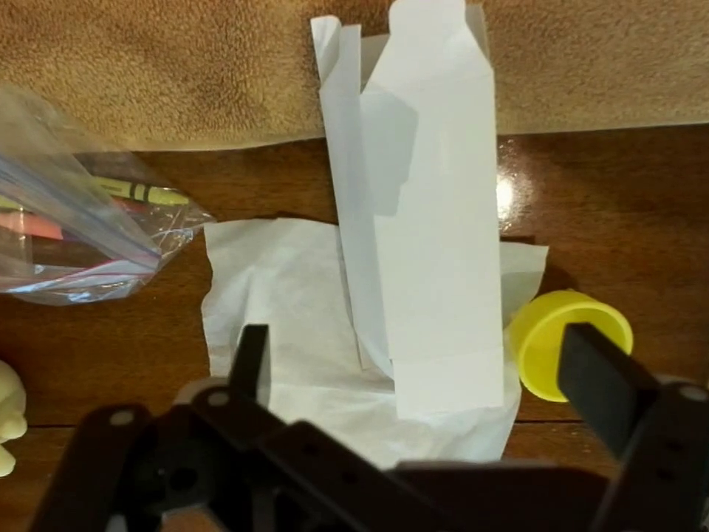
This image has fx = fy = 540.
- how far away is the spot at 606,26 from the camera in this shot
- 259 mm.
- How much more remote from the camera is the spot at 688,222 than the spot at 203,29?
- 71 mm.
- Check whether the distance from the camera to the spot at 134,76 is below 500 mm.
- Yes.
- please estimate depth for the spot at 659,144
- 290 mm.
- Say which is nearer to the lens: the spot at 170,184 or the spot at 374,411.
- The spot at 170,184.
